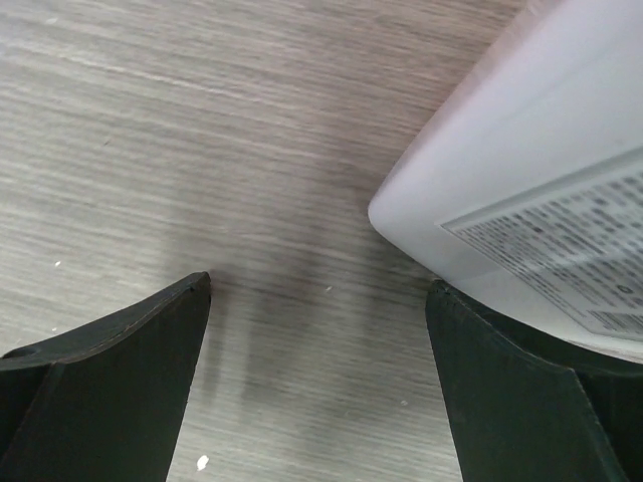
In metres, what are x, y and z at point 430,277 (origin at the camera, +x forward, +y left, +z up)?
(0.152, -0.041, -0.014)

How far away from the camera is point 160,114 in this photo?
0.153 meters

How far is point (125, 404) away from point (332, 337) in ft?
0.262

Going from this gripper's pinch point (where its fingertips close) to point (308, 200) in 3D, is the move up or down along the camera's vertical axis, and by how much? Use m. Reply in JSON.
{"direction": "up", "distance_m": 0.034}

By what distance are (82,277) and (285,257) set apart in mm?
80

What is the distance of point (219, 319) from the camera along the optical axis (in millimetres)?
152

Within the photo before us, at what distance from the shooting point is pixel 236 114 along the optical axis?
0.153m

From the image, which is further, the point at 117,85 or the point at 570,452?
the point at 117,85

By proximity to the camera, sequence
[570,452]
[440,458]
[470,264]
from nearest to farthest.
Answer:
[570,452] < [470,264] < [440,458]

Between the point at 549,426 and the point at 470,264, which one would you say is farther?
the point at 470,264

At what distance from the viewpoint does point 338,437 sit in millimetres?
151

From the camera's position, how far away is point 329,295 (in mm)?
152

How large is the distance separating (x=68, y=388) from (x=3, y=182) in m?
0.126

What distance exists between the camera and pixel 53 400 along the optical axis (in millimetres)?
65

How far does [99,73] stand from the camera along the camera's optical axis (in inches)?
6.03

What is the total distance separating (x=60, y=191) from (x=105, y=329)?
0.089 meters

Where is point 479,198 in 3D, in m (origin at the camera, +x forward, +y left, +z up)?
(0.087, -0.035, 0.009)

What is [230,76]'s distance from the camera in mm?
153

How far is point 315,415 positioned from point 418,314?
55 mm

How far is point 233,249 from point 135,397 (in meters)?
0.069

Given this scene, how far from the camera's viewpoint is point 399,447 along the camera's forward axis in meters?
0.151

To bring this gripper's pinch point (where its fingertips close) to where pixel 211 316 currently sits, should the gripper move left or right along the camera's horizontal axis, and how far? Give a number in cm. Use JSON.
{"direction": "left", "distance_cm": 4.0}

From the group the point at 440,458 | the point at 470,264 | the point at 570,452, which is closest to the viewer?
the point at 570,452

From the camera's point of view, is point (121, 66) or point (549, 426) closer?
point (549, 426)

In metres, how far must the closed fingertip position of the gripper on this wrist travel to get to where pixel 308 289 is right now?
0.004

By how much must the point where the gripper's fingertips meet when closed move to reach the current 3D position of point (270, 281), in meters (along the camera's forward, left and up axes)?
(0.003, 0.017, 0.002)

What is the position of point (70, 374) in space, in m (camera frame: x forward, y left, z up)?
(0.069, 0.045, -0.024)
